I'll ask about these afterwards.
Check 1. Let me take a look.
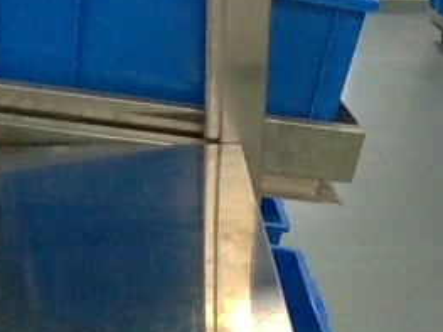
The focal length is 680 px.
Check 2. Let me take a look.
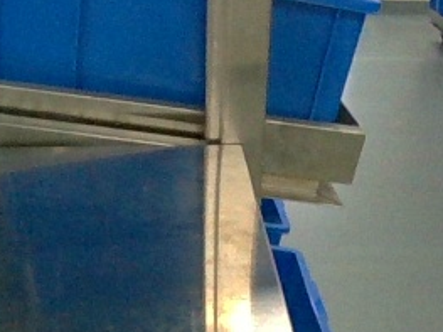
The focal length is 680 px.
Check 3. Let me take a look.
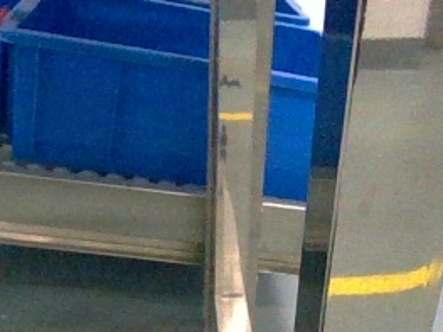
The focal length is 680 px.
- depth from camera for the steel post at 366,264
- That's 217 millimeters.
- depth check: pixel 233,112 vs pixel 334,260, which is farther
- Farther: pixel 233,112
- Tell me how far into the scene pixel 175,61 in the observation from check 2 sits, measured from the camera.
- Approximately 836 millimeters.
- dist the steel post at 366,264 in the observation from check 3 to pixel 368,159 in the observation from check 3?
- Approximately 36 millimeters.
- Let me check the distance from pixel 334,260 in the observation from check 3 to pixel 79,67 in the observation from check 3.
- They're about 682 millimeters apart.
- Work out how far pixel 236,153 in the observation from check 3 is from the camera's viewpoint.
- I'd estimate 731 millimeters.
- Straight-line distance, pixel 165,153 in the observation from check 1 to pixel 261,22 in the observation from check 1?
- Roughly 171 millimeters.
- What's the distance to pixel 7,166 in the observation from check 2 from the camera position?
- Pixel 7,166 in the observation from check 2 sits about 719 millimeters away.
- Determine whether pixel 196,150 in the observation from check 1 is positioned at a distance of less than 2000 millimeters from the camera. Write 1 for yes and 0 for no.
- 1
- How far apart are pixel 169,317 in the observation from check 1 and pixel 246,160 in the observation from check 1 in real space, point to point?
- About 343 millimeters.
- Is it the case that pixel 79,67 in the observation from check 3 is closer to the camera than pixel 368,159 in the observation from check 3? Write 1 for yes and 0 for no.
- 0
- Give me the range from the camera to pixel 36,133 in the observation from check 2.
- Depth: 775 millimeters.
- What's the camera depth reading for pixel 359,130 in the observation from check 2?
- Roughly 853 millimeters.
